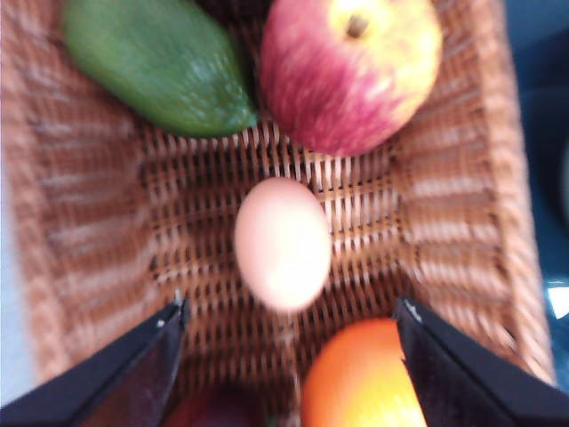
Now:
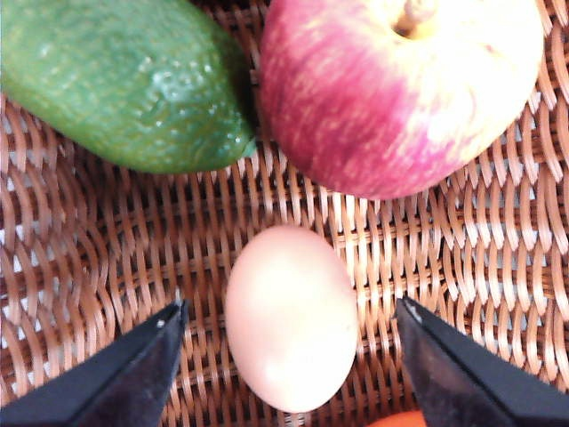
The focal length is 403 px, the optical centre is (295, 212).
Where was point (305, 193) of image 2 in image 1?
[293, 160]
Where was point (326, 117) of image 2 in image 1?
[302, 87]
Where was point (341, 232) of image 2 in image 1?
[321, 190]
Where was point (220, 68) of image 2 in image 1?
[233, 59]
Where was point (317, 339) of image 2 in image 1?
[300, 251]
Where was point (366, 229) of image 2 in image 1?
[340, 188]
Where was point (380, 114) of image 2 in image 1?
[334, 83]
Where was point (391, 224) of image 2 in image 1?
[359, 184]
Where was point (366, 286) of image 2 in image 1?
[341, 231]
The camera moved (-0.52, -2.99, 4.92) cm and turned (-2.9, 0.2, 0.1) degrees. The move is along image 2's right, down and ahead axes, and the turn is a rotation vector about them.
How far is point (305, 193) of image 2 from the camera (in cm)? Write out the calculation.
In image 1: (293, 160)
Lens distortion: small
Without the rotation = (293, 160) rotated by (2.9, -0.2, -0.1) degrees = (291, 139)
Shift in y = 139 − 193 = -54 px
Pixels from centre = 139 − 212 = -73 px
Depth = (focal length × move down − pixels from centre × move ahead) ÷ shift = (403 × (-2.99) − (-73) × 4.92) ÷ (-54) = (-1204.97 − (-359.16)) ÷ (-54) = -845.81 ÷ (-54) = 15.7 cm
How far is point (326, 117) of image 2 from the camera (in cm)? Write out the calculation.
In image 1: (302, 87)
Lens distortion: small
Without the rotation = (302, 87) rotated by (2.9, -0.2, -0.1) degrees = (300, 64)
Shift in y = 64 − 117 = -53 px
Pixels from centre = 64 − 212 = -148 px
Depth = (focal length × move down − pixels from centre × move ahead) ÷ shift = (403 × (-2.99) − (-148) × 4.92) ÷ (-53) = (-1204.97 − (-728.16)) ÷ (-53) = -476.81 ÷ (-53) = 9.0 cm
